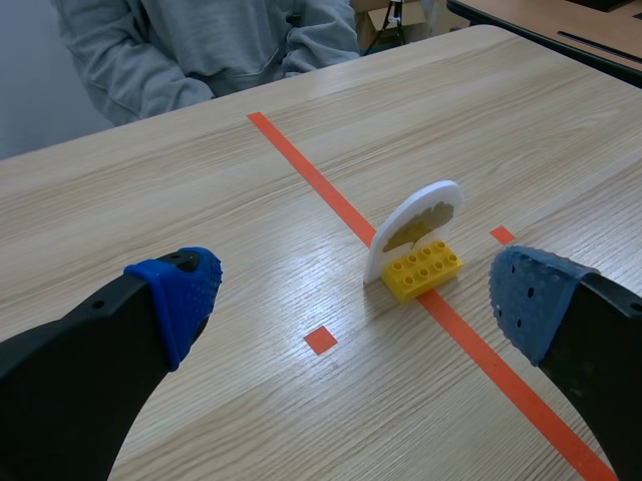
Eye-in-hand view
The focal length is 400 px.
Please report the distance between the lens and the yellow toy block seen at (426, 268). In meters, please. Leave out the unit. 0.336
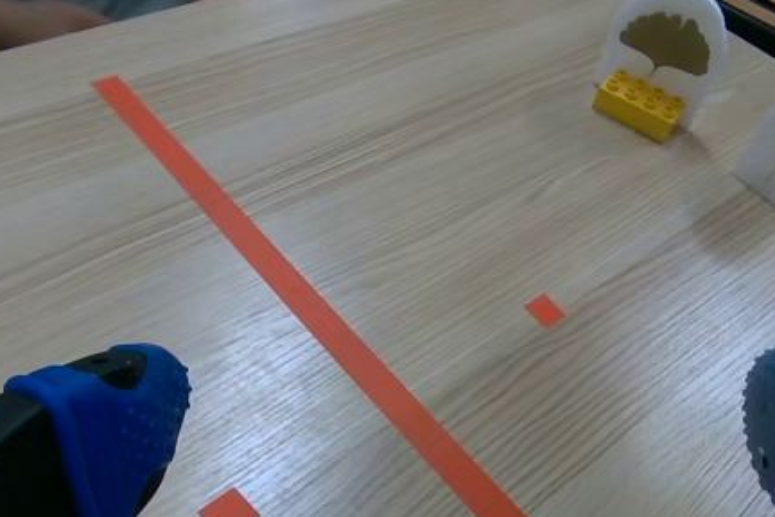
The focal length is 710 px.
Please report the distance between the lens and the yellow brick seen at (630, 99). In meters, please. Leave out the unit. 0.545
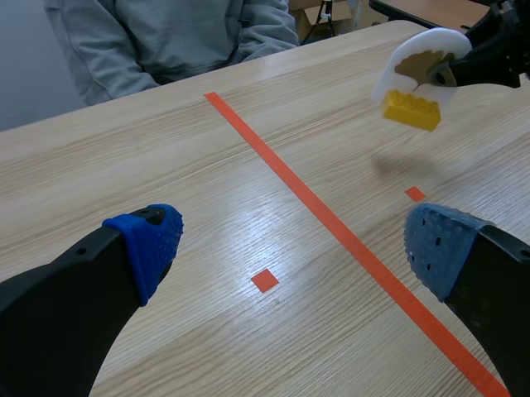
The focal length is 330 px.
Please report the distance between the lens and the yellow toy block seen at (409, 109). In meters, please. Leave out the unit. 0.377
